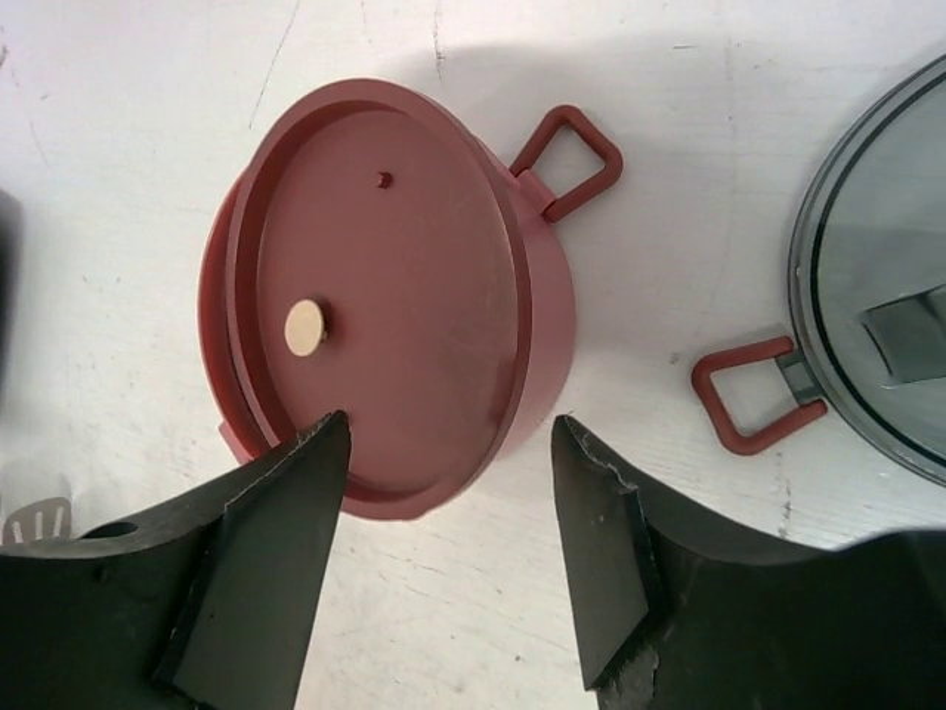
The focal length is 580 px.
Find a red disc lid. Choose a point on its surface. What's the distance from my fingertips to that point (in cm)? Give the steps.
Where the fingertips would meet: at (448, 428), depth: about 14.9 cm
Red disc lid: at (379, 296), depth: about 20.1 cm
Ahead = object depth - fingertip depth = 20.1 - 14.9 = 5.2 cm
Right of the fingertips: about -2.6 cm
Down from the fingertips: about -4.0 cm
Total distance = sqrt(ahead^2 + right^2 + down^2) = sqrt(5.2^2 + (-2.6)^2 + (-4.0)^2) = 7.1 cm
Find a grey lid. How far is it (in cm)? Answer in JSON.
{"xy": [868, 243], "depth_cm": 17.7}
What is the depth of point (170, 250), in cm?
34.8
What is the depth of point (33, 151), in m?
0.407
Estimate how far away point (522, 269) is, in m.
0.167
